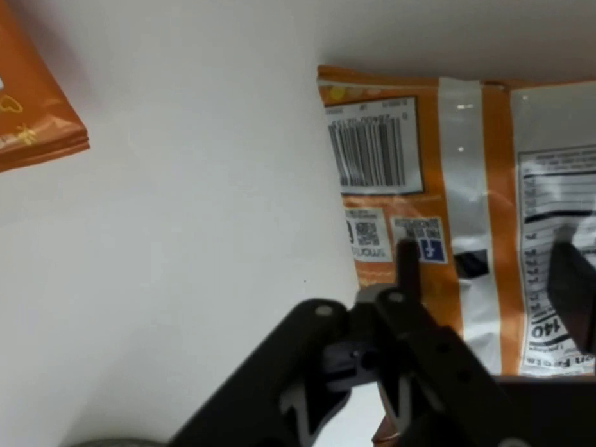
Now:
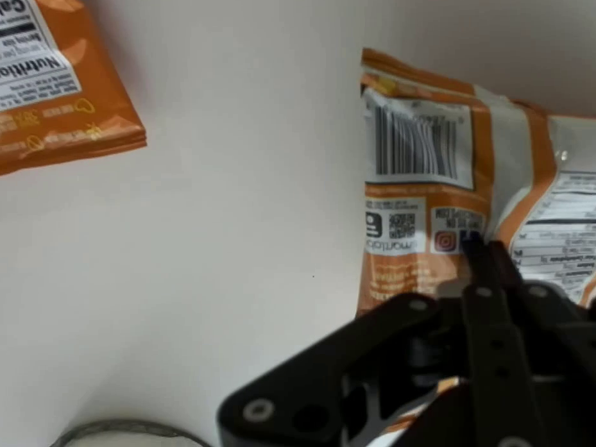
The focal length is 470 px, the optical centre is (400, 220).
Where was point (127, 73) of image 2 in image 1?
[61, 62]
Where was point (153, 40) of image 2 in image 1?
[85, 20]
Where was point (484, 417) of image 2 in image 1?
on the gripper
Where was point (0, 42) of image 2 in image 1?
out of view
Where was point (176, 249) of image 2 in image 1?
[147, 259]
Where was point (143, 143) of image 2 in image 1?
[85, 146]
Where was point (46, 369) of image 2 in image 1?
[27, 391]
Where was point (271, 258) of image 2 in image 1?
[253, 264]
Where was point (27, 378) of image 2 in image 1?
[9, 400]
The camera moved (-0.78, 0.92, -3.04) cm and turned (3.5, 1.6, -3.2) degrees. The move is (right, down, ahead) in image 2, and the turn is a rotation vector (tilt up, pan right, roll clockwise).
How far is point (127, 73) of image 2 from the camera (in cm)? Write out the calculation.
Match in image 1: (61, 62)
Lens distortion: small
Corrected for the turn = (61, 62) rotated by (-3.5, -1.6, 3.2) degrees = (56, 72)
Disparity in x = 56 - 127 = -71 px
Pixels from centre = 56 - 400 = -344 px
Depth = (focal length * move right - pixels from centre * move ahead) / disparity = (470 * (-0.78) - (-344) * (-3.04)) / (-71) = (-366.6 - 1045.76) / (-71) = -1412.36 / (-71) = 19.9 cm
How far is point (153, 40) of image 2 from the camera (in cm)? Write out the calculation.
Match in image 1: (85, 20)
Lens distortion: small
Corrected for the turn = (85, 20) rotated by (-3.5, -1.6, 3.2) degrees = (85, 32)
Disparity in x = 85 - 153 = -68 px
Pixels from centre = 85 - 400 = -315 px
Depth = (focal length * move right - pixels from centre * move ahead) / disparity = (470 * (-0.78) - (-315) * (-3.04)) / (-68) = (-366.6 - 957.6) / (-68) = -1324.2 / (-68) = 19.5 cm
